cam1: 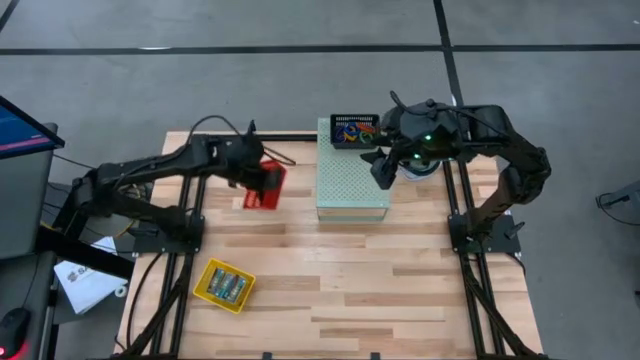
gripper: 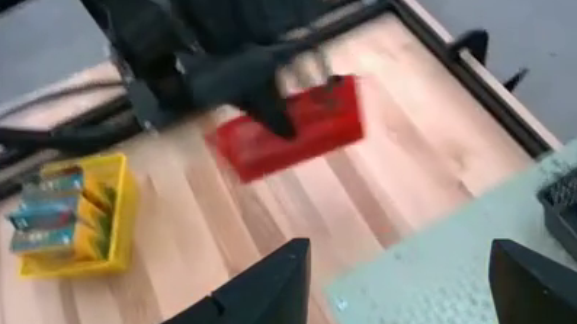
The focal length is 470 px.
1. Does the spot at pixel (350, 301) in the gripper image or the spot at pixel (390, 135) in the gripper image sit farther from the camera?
the spot at pixel (390, 135) in the gripper image
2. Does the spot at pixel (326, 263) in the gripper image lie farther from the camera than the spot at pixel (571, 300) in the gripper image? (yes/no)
yes
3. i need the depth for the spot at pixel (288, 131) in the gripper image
41.9 cm
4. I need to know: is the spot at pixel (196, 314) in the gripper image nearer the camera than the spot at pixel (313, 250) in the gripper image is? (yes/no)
yes
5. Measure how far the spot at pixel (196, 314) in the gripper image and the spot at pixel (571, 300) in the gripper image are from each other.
5.7 cm
